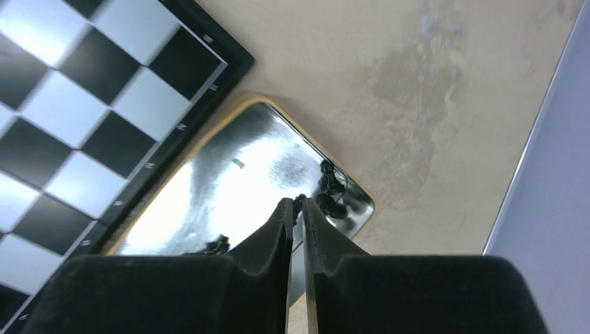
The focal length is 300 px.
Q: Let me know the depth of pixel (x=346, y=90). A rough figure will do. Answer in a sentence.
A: Relative to the camera, pixel (x=346, y=90) sits at a depth of 23 cm.
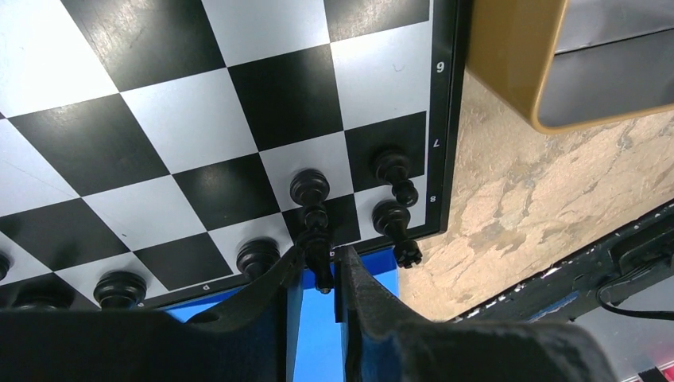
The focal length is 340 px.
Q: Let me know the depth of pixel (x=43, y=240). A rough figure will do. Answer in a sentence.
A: Relative to the camera, pixel (x=43, y=240) sits at a depth of 13 cm.
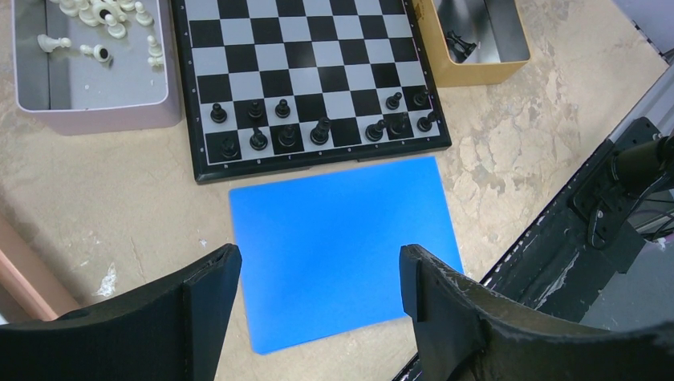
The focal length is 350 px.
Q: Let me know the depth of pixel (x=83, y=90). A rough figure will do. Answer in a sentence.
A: Relative to the camera, pixel (x=83, y=90) sits at a depth of 34 cm.
